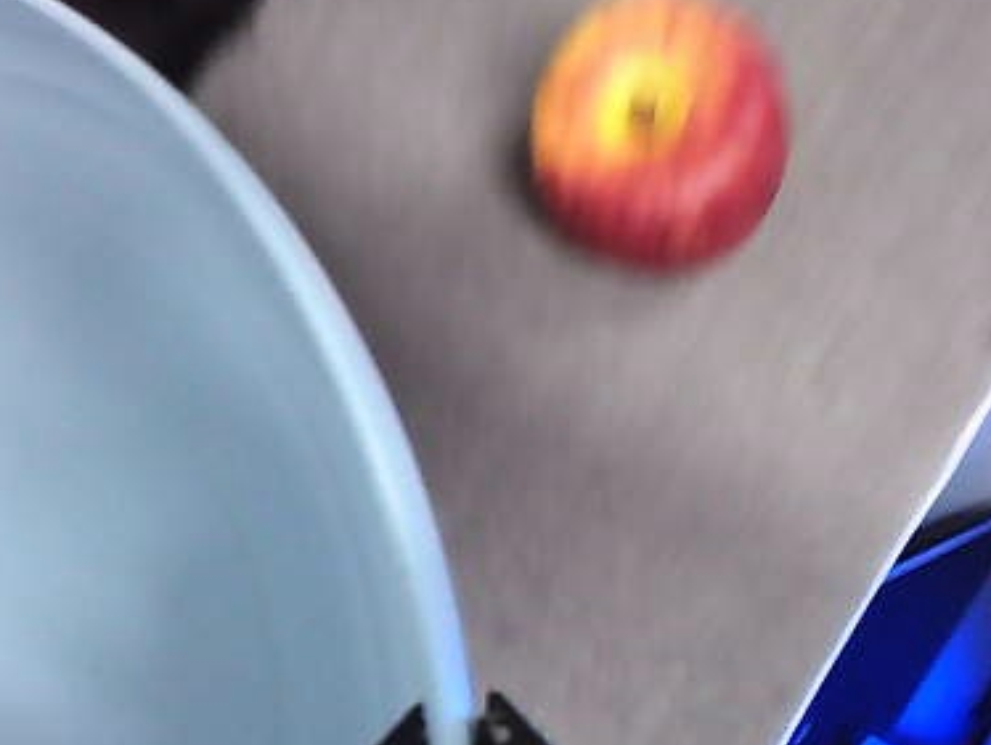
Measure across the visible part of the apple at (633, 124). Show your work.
Physical size ≈ 7.2 cm
Opposite edges: (531, 124), (785, 124)
Size in the image = 785 - 531 = 254 px
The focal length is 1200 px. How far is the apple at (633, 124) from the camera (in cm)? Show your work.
Distance = focal length × physical size / size in the image = 1200 × 7.2 / 254 = 34.0 cm
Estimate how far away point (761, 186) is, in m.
0.338
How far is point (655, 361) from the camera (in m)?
0.366
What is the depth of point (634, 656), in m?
0.347
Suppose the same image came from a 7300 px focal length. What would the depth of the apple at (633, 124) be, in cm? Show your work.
Distance = focal length × physical size / size in the image = 7300 × 7.2 / 254 = 206.9 cm
